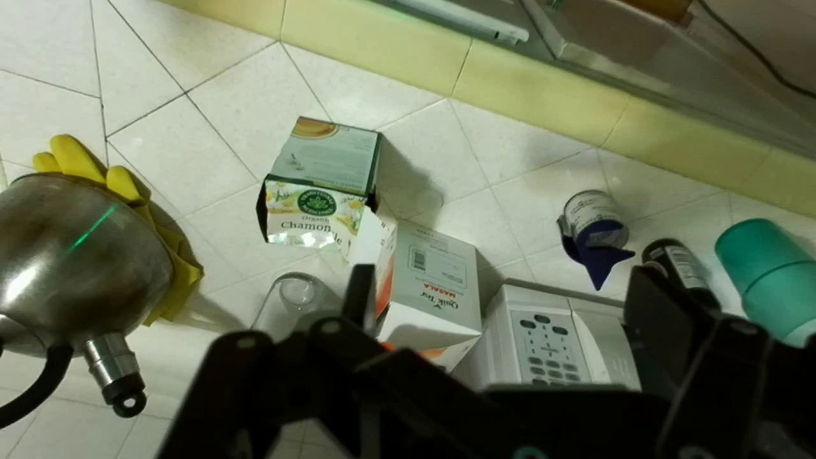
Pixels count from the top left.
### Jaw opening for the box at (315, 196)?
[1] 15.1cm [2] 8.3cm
[2] 8.3cm

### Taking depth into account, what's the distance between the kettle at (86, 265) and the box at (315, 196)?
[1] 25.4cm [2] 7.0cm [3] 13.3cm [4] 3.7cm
[1] 25.4cm

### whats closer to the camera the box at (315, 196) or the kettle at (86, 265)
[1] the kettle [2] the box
[2] the box

